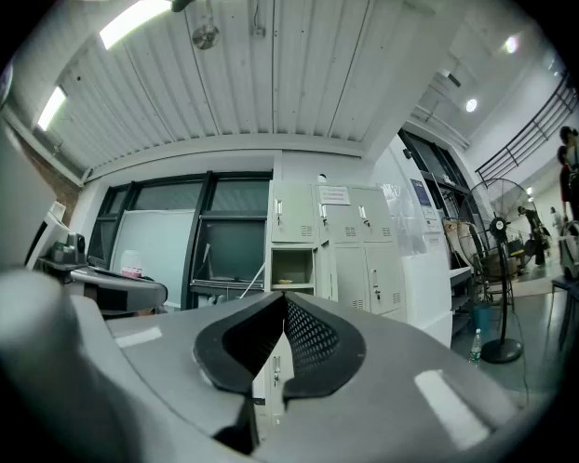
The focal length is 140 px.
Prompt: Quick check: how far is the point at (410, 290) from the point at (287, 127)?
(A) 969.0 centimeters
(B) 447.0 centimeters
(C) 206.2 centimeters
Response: (C)

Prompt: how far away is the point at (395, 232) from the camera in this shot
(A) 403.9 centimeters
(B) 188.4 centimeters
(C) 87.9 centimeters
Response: (C)

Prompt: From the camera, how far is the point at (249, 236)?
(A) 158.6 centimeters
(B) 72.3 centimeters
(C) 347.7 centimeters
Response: (A)

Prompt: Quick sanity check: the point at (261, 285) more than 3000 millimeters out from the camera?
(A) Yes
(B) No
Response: (B)

